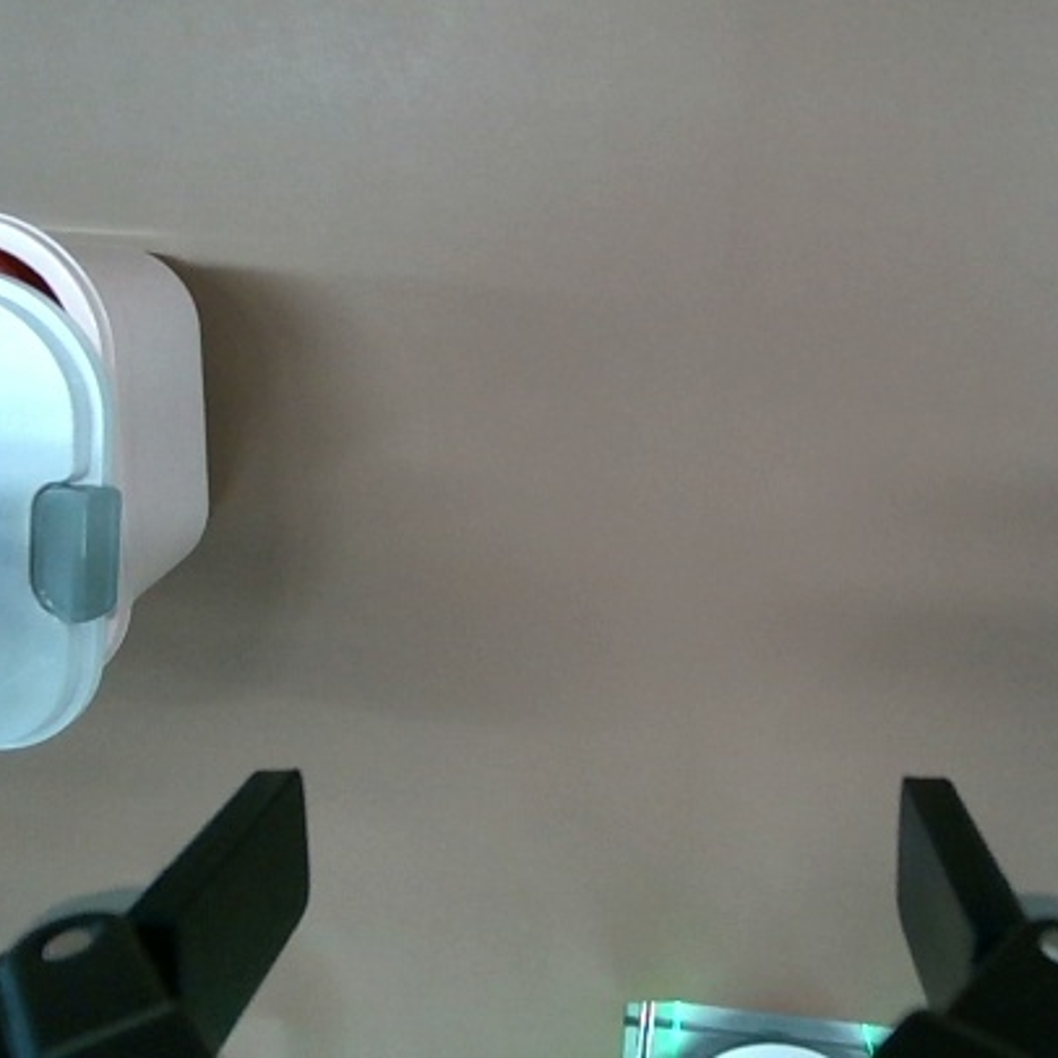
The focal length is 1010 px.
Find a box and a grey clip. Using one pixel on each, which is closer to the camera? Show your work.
Box: pixel (157, 407), depth ≈ 52.2 cm
Grey clip: pixel (74, 548), depth ≈ 45.1 cm
Comparison: 45.1 < 52.2
Closer: grey clip
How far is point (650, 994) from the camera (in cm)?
68.5
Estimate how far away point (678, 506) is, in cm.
60.8
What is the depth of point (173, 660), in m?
0.65
